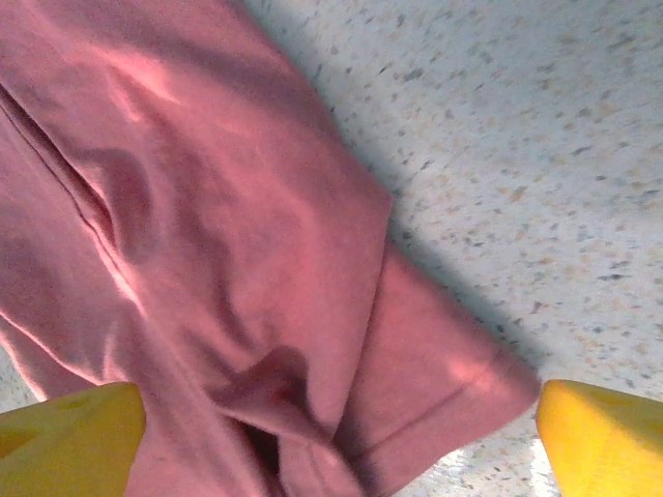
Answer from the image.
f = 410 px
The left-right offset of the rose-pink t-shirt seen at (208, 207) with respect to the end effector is 58 mm left.
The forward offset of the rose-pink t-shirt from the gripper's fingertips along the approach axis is 104 mm.
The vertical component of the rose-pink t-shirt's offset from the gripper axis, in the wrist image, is 10 mm up.
